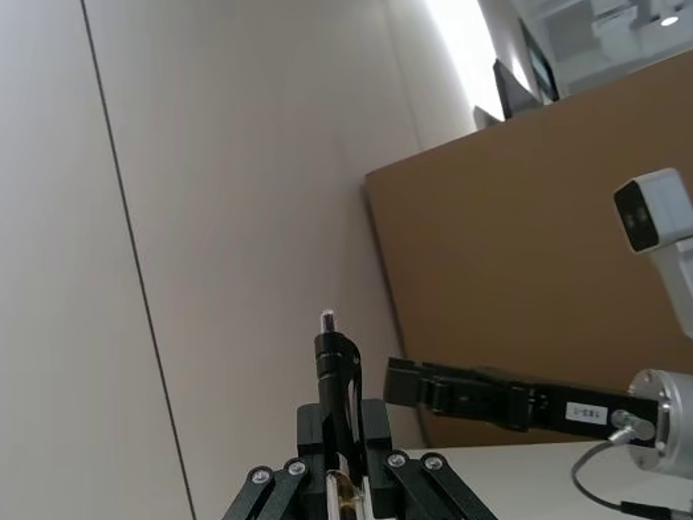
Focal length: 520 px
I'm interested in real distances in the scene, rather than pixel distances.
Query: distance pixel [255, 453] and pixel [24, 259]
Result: Straight line: 366 millimeters.
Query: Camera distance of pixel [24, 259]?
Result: Its depth is about 473 millimeters.
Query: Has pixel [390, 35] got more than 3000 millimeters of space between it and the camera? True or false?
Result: False
